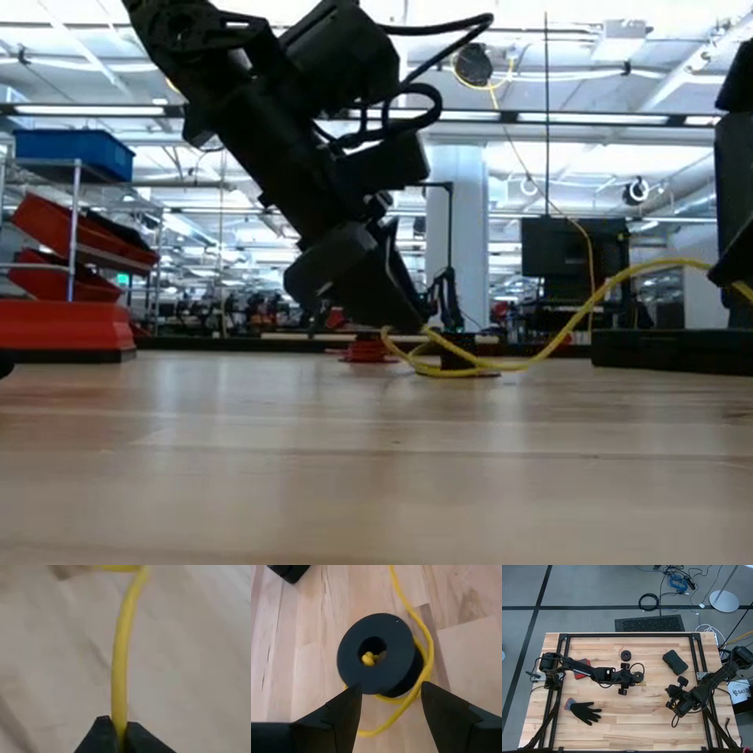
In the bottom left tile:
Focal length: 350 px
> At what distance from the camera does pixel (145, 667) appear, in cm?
20.4 cm
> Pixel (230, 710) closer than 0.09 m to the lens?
no
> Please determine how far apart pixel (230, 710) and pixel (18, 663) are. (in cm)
12.2 cm
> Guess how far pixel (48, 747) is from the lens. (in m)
0.168 m
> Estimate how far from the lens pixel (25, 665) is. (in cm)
18.3 cm
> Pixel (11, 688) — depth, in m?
0.175 m
